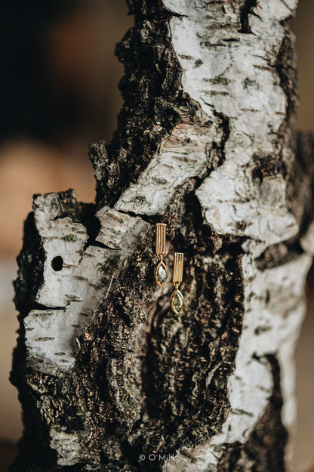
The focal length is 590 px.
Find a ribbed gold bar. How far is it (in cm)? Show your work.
Position in the image: (178, 267)
Endpoints: (177, 282), (179, 252)
Apparent size = sqrt((179 - 177)^2 + (282 - 252)^2) = 30 px
Real size: about 1.2 cm
Distance from the camera = focal length * real size / apparent size = 590 * 1.2 / 30 = 23.6 cm
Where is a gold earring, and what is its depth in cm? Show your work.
Position in the image: (160, 254)
Endpoints: (160, 286), (161, 223)
Apparent size = sqrt((161 - 160)^2 + (286 - 223)^2) = 63 px
Real size: about 2.5 cm
Distance from the camera = focal length * real size / apparent size = 590 * 2.5 / 63 = 23.4 cm
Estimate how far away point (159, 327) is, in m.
0.253
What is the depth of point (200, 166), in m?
0.243
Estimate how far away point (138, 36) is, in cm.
23.8
